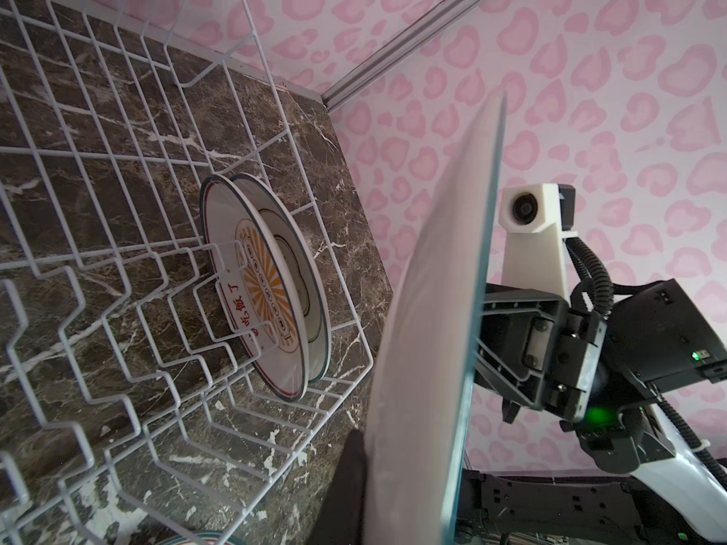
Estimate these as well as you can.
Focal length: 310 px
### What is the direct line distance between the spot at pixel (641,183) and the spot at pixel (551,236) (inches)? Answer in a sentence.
I'd say 21.3 inches.

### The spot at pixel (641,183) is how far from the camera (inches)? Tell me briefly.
21.7 inches from the camera.

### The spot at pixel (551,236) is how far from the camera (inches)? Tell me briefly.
8.1 inches, roughly.

